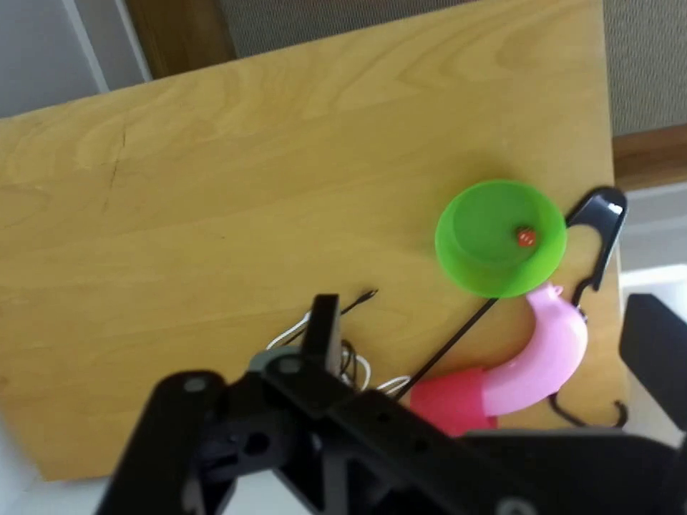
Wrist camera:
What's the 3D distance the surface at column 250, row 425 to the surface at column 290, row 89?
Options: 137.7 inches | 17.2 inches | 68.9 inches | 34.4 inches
17.2 inches
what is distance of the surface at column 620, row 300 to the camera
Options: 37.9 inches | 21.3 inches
21.3 inches
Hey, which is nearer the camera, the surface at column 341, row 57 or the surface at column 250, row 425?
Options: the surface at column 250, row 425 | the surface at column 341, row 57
the surface at column 250, row 425
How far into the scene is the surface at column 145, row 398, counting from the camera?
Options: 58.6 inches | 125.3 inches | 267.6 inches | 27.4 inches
27.4 inches
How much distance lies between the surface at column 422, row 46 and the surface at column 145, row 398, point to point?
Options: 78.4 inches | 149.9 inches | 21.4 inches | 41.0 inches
21.4 inches
